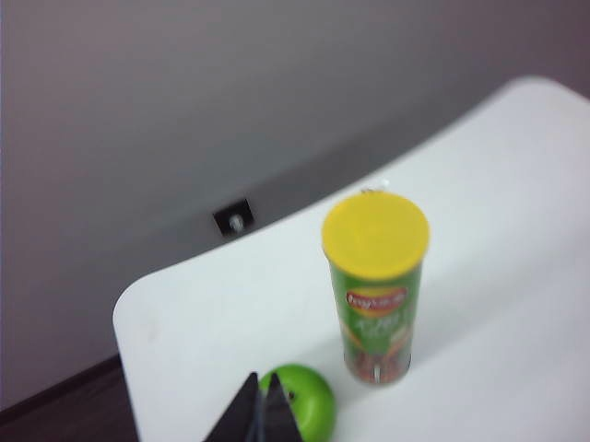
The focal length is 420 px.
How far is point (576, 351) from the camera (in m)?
0.405
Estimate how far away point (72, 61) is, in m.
0.645
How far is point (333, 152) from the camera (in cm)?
101.9
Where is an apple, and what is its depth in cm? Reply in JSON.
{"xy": [308, 391], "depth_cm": 35.9}
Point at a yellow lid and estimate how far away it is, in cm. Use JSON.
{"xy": [375, 230], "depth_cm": 28.3}
